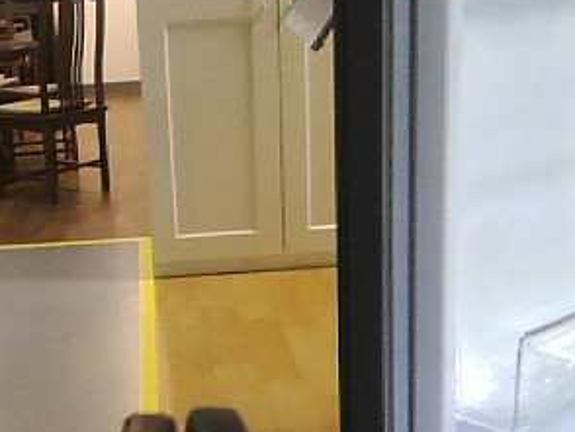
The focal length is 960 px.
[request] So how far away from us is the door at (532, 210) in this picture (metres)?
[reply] 0.89
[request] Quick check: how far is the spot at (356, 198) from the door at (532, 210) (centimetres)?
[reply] 19
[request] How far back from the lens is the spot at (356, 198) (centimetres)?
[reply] 78
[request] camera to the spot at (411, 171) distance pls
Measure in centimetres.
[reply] 76
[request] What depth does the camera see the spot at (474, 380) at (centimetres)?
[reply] 79
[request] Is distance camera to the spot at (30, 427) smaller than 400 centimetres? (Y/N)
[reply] Y
